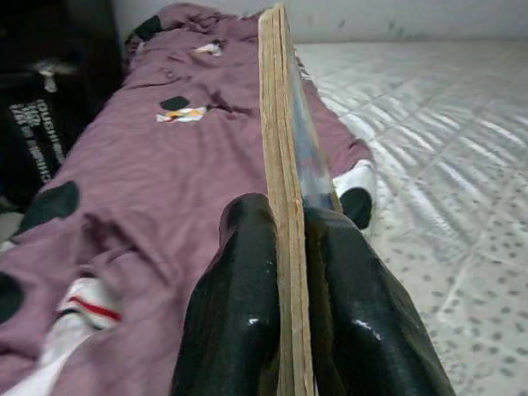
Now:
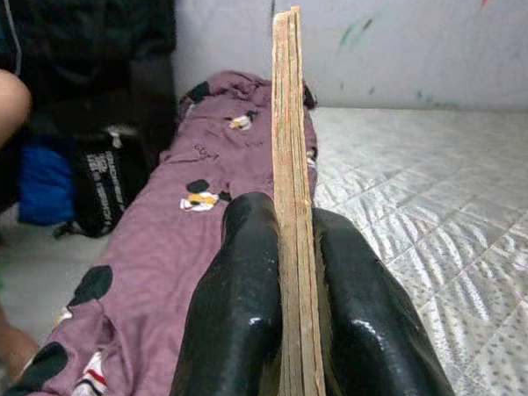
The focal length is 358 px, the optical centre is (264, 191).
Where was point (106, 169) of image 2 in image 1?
[39, 123]
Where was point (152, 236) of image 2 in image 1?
[128, 149]
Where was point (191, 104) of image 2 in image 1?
[141, 42]
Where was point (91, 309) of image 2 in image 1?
[55, 228]
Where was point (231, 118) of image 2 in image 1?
[195, 48]
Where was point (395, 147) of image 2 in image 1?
[387, 66]
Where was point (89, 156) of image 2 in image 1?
[13, 107]
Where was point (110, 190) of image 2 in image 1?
[47, 149]
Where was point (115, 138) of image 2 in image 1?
[47, 78]
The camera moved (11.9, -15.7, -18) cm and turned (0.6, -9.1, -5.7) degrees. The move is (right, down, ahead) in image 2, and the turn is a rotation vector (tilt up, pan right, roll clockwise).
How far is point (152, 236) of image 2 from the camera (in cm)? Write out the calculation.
Match in image 1: (128, 149)
Lens distortion: small
With the camera's turn undone = (128, 149) rotated by (-0.6, 9.1, 5.7) degrees = (194, 145)
Shift in y = 145 - 236 = -91 px
Pixels from centre = 145 - 191 = -46 px
Depth = (focal length * move down - pixels from centre * move ahead) / shift = (358 * (-15.7) - (-46) * (-18)) / (-91) = (-5620.6 - 828) / (-91) = -6448.6 / (-91) = 70.9 cm
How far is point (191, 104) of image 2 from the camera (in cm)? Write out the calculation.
Match in image 1: (141, 42)
Lens distortion: small
With the camera's turn undone = (141, 42) rotated by (-0.6, 9.1, 5.7) degrees = (216, 44)
Shift in y = 44 - 104 = -60 px
Pixels from centre = 44 - 191 = -147 px
Depth = (focal length * move down - pixels from centre * move ahead) / shift = (358 * (-15.7) - (-147) * (-18)) / (-60) = (-5620.6 - 2646) / (-60) = -8266.6 / (-60) = 137.8 cm
